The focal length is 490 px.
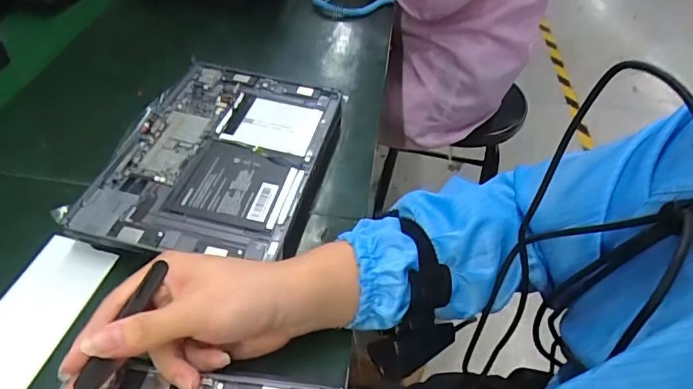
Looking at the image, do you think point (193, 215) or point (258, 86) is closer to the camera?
point (193, 215)

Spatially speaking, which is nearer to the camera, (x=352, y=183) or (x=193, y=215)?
(x=193, y=215)

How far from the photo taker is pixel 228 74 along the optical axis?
534 millimetres

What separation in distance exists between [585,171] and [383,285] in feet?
0.542

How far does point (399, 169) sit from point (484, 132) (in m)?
0.507

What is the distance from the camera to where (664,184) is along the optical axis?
0.277m

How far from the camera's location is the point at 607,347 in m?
0.315

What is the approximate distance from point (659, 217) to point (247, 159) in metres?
0.317

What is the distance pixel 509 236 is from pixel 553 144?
181.0cm

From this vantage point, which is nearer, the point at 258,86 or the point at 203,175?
the point at 203,175

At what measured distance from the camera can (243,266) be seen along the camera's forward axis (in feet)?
1.043

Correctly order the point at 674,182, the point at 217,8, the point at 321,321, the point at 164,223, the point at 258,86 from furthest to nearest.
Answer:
1. the point at 217,8
2. the point at 258,86
3. the point at 164,223
4. the point at 321,321
5. the point at 674,182

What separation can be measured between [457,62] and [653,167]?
0.664 m

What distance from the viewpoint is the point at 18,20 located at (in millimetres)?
658

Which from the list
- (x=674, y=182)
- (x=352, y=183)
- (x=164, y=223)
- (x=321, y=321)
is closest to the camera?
(x=674, y=182)

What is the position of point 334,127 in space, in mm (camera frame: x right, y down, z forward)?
(-13, -69, 504)

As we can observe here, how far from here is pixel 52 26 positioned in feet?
2.220

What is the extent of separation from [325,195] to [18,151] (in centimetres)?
29.5

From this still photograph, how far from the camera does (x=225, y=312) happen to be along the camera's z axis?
288 millimetres

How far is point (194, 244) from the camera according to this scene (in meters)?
0.378

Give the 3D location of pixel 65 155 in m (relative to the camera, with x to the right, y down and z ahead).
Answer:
(-0.278, -0.038, 0.486)

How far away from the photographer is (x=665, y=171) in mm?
287

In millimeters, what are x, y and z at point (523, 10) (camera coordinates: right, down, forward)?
(302, -314, 837)
